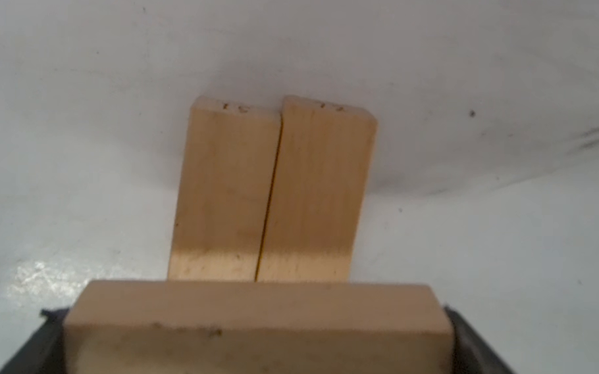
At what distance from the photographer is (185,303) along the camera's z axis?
9.4cm

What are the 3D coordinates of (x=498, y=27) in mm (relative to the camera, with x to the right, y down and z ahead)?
(56, -43, 125)

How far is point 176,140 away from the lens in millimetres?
130

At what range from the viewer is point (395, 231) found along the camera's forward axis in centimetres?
14.4

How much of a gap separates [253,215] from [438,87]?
0.063m

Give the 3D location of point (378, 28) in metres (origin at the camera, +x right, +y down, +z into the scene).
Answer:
(0.022, -0.042, 0.123)

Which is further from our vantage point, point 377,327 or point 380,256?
point 380,256

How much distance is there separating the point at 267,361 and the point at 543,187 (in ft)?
0.320

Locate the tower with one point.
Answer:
(272, 188)

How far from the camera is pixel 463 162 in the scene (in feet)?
0.452

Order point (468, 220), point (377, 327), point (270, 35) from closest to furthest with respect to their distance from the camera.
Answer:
1. point (377, 327)
2. point (270, 35)
3. point (468, 220)

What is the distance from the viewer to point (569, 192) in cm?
14.3

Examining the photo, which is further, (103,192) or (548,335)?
(548,335)

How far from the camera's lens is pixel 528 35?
12.6cm

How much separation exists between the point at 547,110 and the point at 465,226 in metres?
0.040

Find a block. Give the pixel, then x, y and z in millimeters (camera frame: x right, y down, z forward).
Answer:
(259, 366), at (-8, 31, 93)

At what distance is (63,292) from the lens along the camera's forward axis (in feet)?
0.473

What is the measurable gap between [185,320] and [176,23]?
7.3 cm

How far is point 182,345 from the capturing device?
0.298 ft
